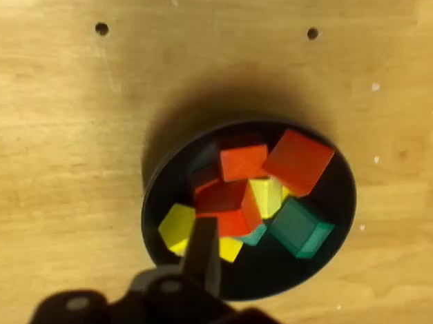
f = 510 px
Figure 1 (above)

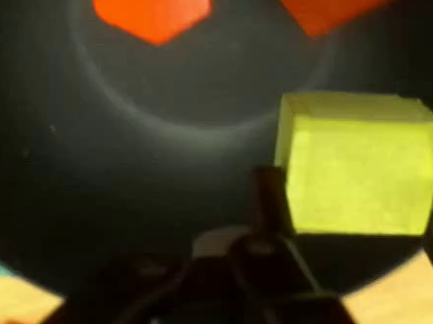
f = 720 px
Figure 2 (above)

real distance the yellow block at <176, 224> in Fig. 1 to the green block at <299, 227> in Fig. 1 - 10 cm.
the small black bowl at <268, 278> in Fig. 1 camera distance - 44 cm.
